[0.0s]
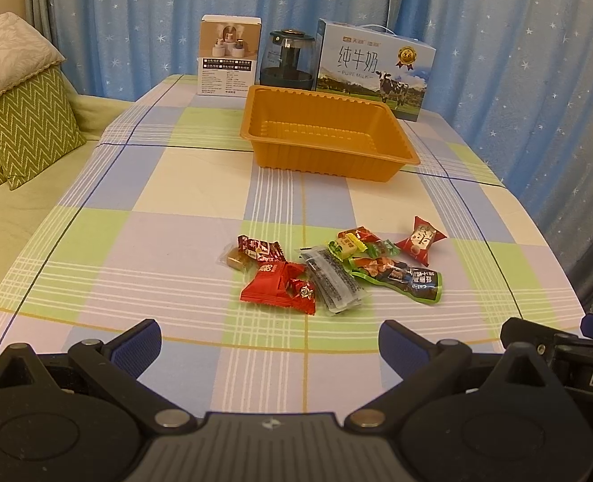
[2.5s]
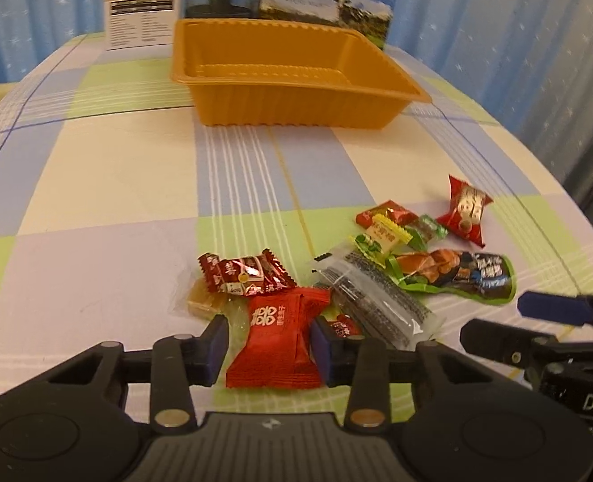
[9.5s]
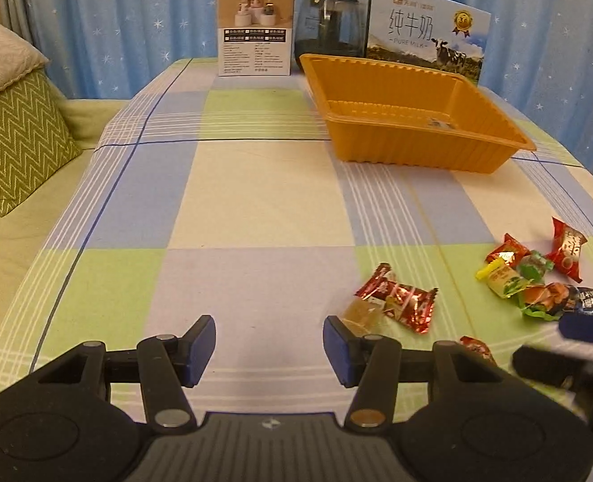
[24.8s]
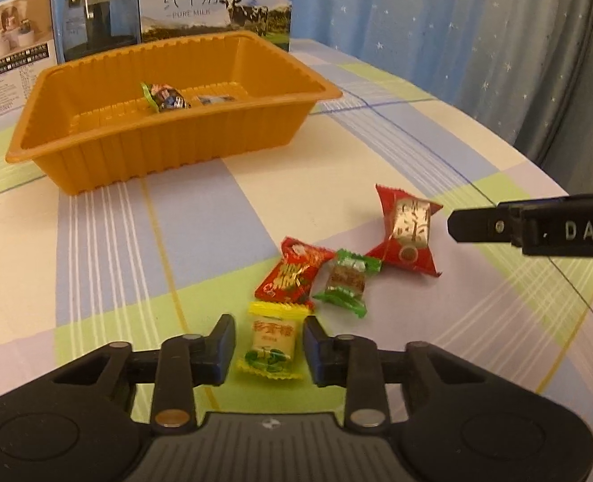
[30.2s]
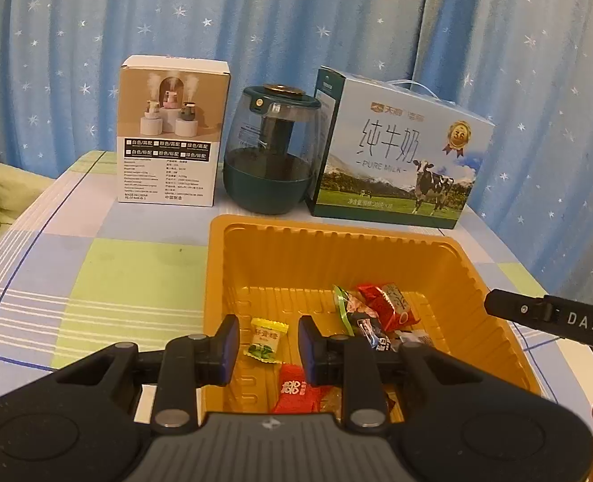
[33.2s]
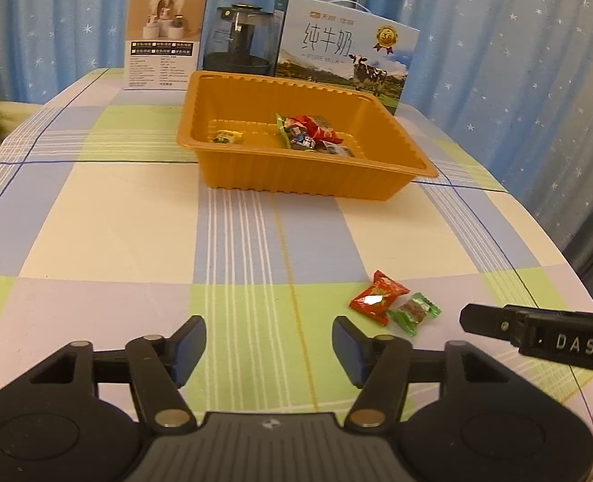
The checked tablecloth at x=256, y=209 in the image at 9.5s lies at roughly 28.7 cm from the camera.
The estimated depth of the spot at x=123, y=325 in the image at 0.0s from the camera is 27.9 cm.
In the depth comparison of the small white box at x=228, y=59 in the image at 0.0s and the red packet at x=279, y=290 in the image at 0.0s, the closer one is the red packet.
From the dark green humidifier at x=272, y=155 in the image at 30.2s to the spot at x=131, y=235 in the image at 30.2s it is 20.7 cm.
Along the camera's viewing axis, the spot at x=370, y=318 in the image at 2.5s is 18.4 cm out.
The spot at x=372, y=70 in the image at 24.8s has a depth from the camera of 53.5 cm.
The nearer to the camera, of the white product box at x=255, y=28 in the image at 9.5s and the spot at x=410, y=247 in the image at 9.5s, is the spot at x=410, y=247 in the image at 9.5s.
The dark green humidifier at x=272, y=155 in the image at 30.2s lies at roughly 42.7 cm from the camera.
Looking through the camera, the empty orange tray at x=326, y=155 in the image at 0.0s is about 47.4 cm away.
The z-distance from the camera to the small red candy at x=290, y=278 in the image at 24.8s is 18.1 cm.
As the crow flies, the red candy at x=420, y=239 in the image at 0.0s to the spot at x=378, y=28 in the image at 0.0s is 68.7 cm.
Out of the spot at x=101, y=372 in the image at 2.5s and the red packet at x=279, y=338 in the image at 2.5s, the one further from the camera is the red packet at x=279, y=338 in the image at 2.5s.
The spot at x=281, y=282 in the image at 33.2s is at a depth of 26.3 cm.
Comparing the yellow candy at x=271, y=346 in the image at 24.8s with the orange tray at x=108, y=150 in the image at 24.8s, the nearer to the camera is the yellow candy.
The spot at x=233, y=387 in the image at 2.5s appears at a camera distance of 15.6 cm.
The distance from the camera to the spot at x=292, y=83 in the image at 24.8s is 30.9 cm.
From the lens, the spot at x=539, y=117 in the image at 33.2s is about 82.9 cm away.
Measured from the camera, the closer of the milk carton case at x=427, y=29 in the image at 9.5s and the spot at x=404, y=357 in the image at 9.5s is the spot at x=404, y=357 in the image at 9.5s.
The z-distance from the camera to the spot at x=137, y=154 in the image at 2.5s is 26.9 cm.
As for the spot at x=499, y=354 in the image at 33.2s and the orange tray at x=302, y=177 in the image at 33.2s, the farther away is the orange tray at x=302, y=177 in the image at 33.2s.
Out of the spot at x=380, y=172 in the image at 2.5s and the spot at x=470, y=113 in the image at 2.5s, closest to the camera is the spot at x=380, y=172 in the image at 2.5s.
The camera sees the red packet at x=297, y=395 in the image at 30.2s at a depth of 22.0 cm.
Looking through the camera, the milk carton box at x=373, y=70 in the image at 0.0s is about 69.7 cm away.
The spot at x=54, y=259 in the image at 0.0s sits 31.2 cm from the camera.
